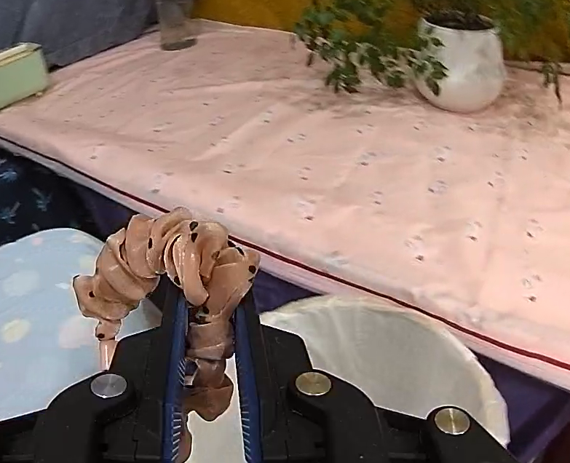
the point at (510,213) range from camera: 0.468 m
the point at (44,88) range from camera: 0.909 m
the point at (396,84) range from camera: 0.670 m
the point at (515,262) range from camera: 0.407 m
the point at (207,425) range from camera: 0.344 m
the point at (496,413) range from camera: 0.303 m
